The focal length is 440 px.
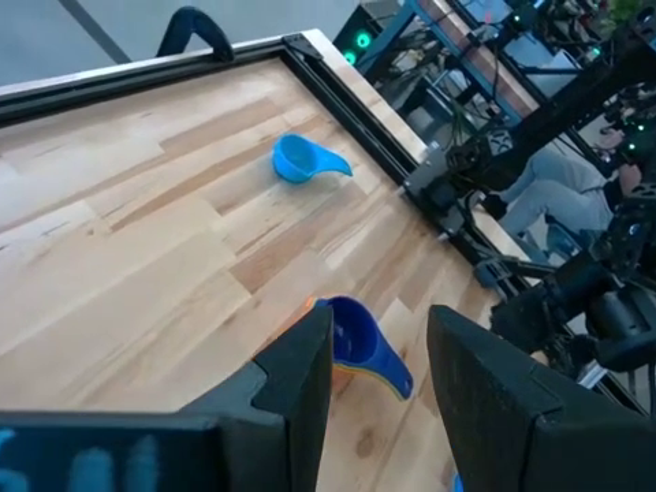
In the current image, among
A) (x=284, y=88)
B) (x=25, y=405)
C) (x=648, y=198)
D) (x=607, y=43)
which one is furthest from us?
(x=284, y=88)

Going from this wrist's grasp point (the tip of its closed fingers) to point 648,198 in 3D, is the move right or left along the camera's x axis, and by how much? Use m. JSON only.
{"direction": "right", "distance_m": 0.315}

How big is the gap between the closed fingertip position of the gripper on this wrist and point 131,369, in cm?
33.7

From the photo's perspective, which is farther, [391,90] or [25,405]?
[391,90]

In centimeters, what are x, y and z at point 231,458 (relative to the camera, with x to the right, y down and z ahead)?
(-0.8, 1.8, 3.8)

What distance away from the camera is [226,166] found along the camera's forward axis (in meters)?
0.56

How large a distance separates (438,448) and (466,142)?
17.96 inches

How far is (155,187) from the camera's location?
0.49m

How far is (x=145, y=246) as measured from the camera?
0.45 meters

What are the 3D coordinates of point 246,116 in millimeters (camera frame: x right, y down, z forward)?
(-115, -183, 634)

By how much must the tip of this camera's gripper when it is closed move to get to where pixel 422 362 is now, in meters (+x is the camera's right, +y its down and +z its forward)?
(0.111, 0.134, 0.468)

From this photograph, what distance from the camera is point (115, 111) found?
510mm

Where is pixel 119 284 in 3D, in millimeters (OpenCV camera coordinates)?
(-191, 36, 412)

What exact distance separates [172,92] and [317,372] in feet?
1.90

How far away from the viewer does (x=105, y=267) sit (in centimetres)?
41.4

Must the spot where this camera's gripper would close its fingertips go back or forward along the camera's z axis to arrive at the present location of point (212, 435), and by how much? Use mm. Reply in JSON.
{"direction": "back", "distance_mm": 73}

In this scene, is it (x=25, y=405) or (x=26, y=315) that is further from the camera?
(x=26, y=315)

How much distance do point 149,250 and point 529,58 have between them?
180.8cm

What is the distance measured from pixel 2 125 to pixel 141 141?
0.13 m

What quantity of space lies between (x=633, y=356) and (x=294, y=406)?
1.564ft

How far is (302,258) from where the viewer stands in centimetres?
55.6

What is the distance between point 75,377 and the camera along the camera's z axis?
35.5cm

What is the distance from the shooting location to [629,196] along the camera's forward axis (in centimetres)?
45.8

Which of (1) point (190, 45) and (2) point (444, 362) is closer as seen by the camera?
(2) point (444, 362)

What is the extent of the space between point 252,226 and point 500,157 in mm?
381

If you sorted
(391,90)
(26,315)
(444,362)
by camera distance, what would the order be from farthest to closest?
(391,90) > (26,315) > (444,362)

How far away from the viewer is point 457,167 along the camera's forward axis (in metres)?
0.70
